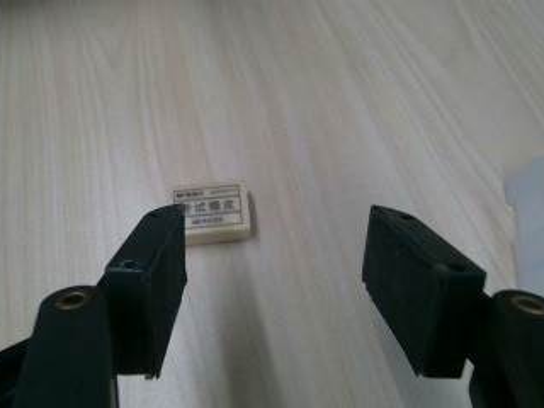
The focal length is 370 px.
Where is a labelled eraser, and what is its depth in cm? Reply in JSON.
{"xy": [216, 203], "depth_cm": 15.0}
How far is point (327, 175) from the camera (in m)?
0.167
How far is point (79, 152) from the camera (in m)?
0.177
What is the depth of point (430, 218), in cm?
15.7
